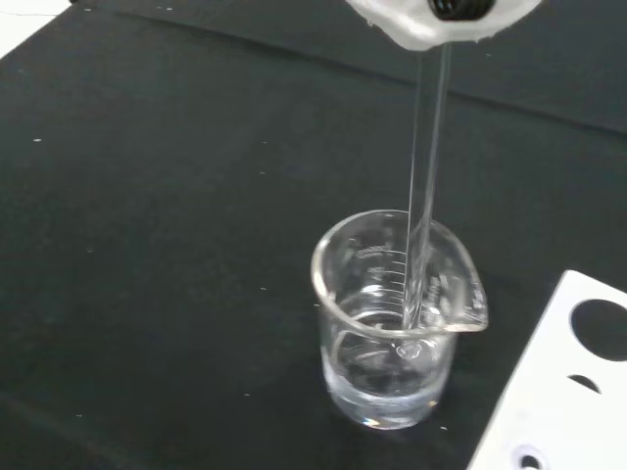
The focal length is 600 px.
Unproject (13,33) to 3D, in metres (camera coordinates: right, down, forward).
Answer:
(-0.283, -0.189, 0.564)

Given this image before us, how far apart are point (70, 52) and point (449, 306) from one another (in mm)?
426

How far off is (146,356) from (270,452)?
0.09 metres

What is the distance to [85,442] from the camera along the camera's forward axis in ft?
1.02

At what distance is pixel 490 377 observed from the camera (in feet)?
1.07

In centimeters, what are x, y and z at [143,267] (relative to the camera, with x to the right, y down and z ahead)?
(-11.0, 2.0, 38.2)

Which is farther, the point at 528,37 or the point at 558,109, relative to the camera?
the point at 528,37

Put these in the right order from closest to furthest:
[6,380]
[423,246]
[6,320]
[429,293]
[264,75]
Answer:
[423,246], [429,293], [6,380], [6,320], [264,75]

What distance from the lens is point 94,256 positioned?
38.9 cm

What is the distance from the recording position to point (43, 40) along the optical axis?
0.55 metres

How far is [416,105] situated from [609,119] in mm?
144

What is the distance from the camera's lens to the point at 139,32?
55.0cm

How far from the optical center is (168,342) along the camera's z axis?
0.35m

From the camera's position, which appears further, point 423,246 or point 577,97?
point 577,97

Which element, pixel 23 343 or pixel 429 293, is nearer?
pixel 429 293

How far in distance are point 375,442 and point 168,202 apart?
0.708ft

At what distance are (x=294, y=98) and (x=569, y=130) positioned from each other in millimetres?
211

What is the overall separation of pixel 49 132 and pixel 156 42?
0.14 meters

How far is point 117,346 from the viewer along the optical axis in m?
0.35

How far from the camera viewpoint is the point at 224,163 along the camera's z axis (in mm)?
439

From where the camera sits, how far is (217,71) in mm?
510

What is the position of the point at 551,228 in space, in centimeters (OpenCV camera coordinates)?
(15.2, -0.5, 39.0)

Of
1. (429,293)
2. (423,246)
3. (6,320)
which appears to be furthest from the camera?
(6,320)
